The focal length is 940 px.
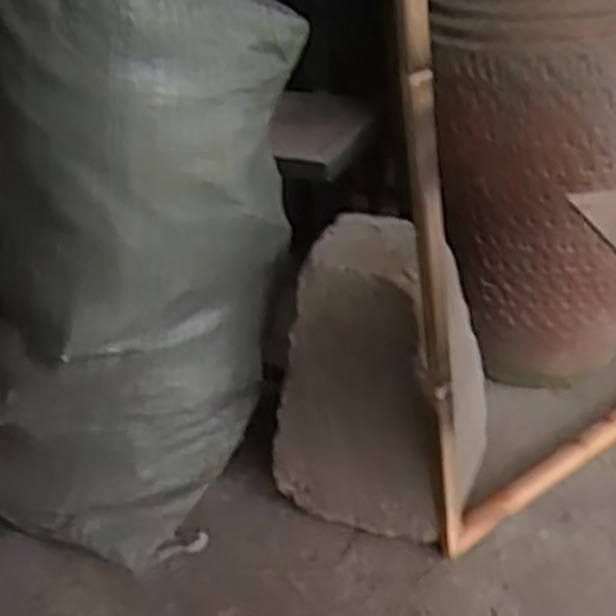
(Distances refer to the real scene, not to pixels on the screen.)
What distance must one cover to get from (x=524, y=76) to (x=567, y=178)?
113 millimetres

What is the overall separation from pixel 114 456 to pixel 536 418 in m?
0.56

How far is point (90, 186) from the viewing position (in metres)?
0.88

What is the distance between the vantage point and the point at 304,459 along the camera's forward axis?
1.03 meters

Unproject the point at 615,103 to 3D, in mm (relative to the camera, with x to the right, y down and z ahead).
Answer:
(306, -204, 922)

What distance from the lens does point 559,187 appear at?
97.4 centimetres

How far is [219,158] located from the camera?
0.90 metres

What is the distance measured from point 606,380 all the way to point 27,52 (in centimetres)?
81.1

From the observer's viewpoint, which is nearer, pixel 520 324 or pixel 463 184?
pixel 463 184

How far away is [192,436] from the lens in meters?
1.05

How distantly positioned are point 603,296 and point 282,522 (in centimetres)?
45.0

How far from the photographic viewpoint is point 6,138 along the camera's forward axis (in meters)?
0.95

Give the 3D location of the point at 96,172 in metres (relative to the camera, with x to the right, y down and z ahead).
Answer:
(-0.193, -0.124, 0.867)

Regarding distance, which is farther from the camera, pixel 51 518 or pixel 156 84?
pixel 51 518

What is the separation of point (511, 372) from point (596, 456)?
0.17m

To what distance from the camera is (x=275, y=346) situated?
1276 mm

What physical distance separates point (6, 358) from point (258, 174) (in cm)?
34.8

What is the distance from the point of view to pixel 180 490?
1053 millimetres

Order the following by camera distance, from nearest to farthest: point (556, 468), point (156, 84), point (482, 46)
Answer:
point (156, 84) < point (482, 46) < point (556, 468)

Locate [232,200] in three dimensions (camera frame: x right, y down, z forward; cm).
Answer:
(-7.4, -10.6, 93.0)

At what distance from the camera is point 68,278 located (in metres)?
0.96

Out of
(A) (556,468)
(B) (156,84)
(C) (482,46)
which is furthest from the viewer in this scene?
(A) (556,468)

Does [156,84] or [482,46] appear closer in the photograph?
[156,84]
